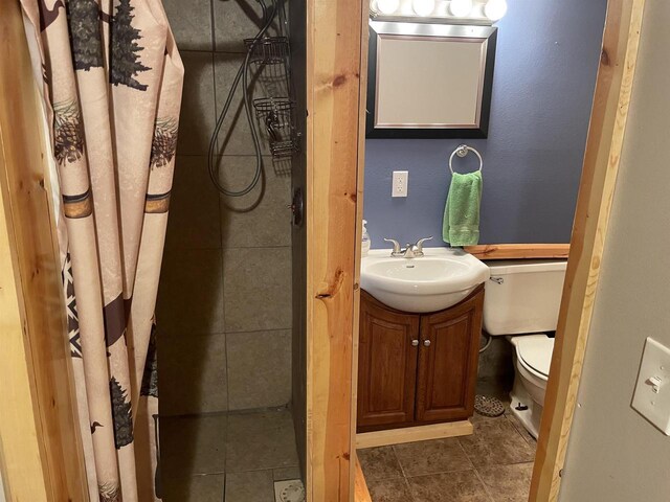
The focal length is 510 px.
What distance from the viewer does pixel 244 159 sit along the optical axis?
2219 mm

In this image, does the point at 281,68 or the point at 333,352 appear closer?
the point at 333,352

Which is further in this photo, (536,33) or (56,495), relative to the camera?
(536,33)

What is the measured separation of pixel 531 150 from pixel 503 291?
2.35ft

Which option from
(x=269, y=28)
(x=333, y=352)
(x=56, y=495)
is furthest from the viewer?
(x=269, y=28)

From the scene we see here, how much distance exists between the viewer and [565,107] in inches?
97.9

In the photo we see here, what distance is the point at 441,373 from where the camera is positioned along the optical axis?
234 centimetres

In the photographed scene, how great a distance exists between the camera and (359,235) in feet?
4.41

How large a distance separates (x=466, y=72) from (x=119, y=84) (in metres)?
1.81

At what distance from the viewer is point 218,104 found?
2.14 m

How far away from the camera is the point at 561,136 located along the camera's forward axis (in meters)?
2.52

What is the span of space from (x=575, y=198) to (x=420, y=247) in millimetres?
896

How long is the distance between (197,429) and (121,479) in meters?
1.42

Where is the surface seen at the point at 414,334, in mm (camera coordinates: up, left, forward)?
(-369, -350, 2240)

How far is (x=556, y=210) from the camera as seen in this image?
262 cm

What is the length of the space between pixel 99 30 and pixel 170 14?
132 cm

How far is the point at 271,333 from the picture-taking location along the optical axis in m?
2.46

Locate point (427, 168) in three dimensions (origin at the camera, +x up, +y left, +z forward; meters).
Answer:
(0.39, -0.44, 2.43)

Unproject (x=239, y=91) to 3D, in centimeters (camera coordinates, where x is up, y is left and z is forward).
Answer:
(67, 40, 213)

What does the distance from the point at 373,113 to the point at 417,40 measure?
37cm

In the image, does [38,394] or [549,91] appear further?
[549,91]

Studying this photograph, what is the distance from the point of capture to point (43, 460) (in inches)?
33.7

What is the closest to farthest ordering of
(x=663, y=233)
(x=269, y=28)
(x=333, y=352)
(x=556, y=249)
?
1. (x=663, y=233)
2. (x=333, y=352)
3. (x=269, y=28)
4. (x=556, y=249)
